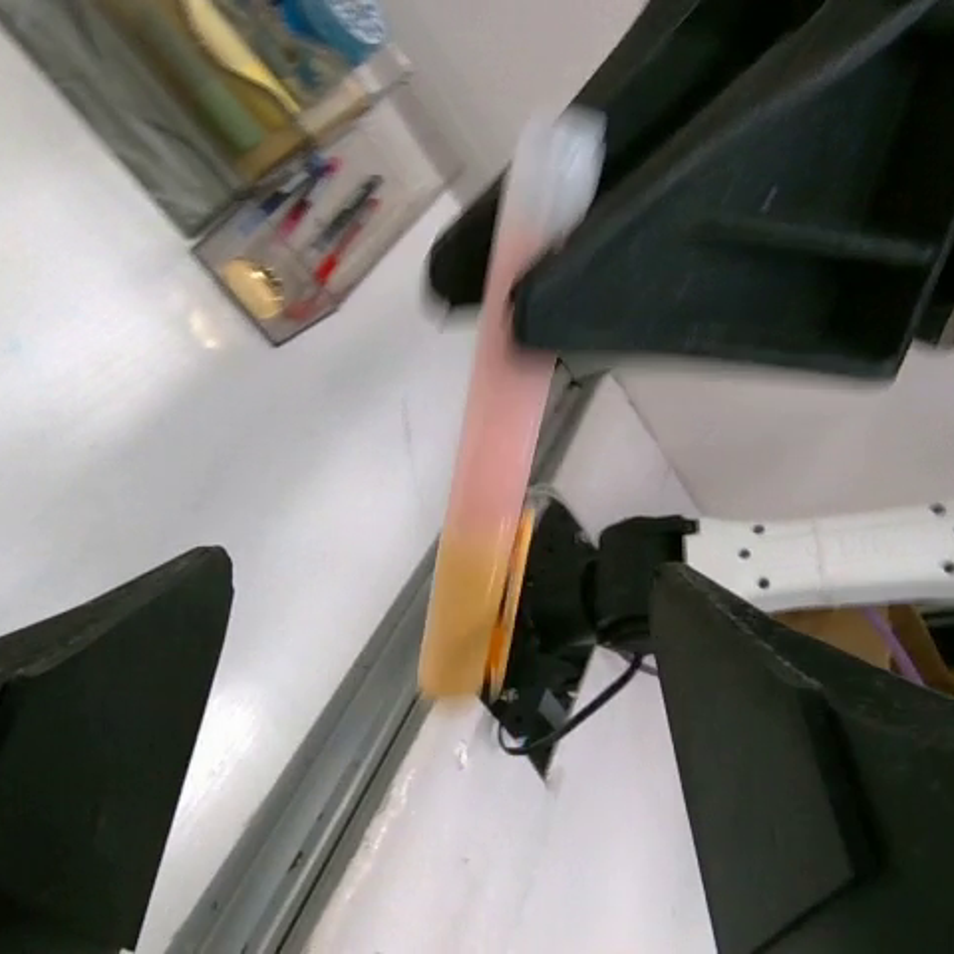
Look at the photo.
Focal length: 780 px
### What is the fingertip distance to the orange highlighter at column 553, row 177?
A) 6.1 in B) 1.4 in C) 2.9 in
C

